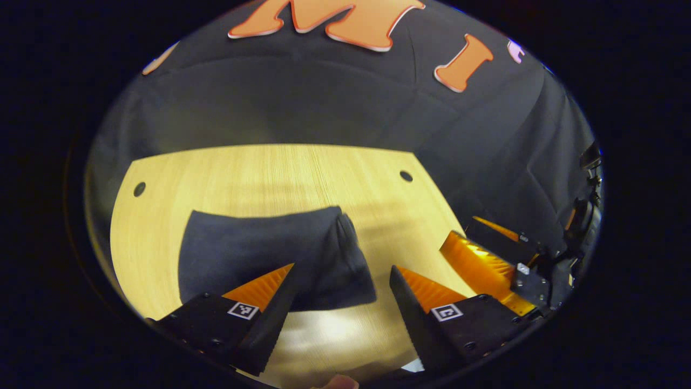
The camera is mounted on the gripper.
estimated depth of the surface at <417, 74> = 23.6 centimetres.
